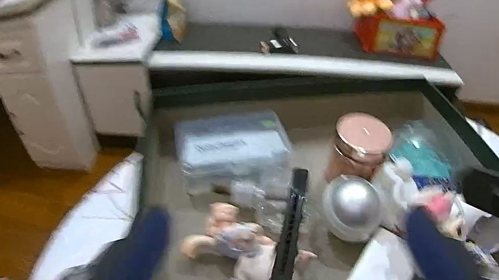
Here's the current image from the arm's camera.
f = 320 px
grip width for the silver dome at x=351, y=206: 1.6 inches
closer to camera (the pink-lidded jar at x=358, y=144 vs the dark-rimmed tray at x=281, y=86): the pink-lidded jar
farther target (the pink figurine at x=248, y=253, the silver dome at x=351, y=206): the silver dome
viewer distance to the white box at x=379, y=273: 7.1 inches
